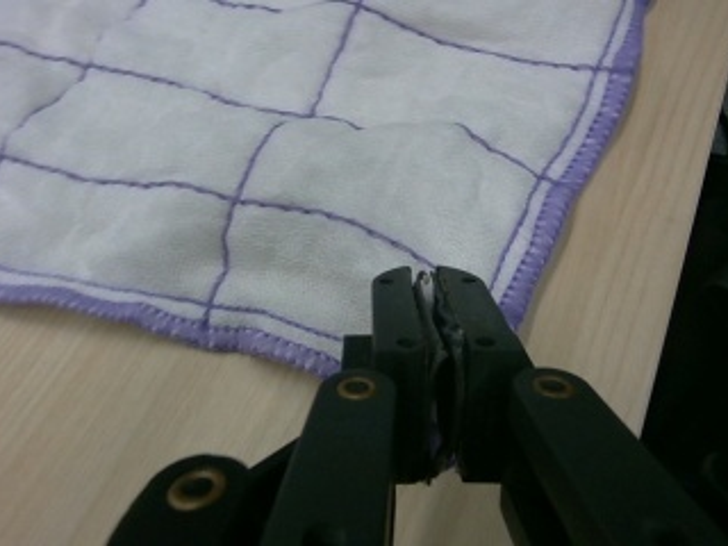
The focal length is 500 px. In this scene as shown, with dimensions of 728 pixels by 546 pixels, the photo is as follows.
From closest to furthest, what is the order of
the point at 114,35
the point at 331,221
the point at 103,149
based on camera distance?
the point at 331,221 → the point at 103,149 → the point at 114,35

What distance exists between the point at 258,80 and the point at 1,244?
0.305ft

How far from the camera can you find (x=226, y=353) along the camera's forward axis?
12.8 centimetres

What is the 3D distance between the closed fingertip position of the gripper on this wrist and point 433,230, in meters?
0.030

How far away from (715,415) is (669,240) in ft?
0.263

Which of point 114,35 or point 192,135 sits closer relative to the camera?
point 192,135

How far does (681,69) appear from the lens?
0.150 m

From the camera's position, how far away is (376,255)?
13.1 centimetres

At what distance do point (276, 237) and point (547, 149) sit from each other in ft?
0.272

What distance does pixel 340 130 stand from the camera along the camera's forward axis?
154mm

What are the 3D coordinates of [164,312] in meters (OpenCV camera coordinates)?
(-0.053, 0.011, 0.134)

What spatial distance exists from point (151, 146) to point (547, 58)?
0.131m

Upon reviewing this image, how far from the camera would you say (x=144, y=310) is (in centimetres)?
13.5

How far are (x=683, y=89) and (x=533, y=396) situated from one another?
0.438ft

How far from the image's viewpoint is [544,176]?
139mm

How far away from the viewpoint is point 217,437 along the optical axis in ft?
0.389

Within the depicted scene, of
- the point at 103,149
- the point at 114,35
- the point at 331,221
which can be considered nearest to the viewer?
the point at 331,221

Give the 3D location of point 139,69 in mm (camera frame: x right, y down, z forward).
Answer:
(-78, -71, 176)

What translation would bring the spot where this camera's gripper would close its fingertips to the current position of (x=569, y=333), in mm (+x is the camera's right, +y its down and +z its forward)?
(36, 7, 6)

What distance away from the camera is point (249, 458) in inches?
4.55

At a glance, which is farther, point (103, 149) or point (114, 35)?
point (114, 35)

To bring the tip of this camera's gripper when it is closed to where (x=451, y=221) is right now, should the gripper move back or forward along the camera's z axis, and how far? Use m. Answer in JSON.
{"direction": "forward", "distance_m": 0.023}

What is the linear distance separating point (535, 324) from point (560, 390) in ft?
0.184

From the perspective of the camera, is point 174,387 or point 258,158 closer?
point 174,387

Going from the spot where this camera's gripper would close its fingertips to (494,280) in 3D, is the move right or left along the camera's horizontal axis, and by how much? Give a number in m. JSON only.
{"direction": "right", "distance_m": 0.020}

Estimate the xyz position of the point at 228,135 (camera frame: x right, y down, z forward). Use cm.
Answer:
(-4.3, -4.4, 15.8)

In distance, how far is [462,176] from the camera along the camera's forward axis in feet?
0.467
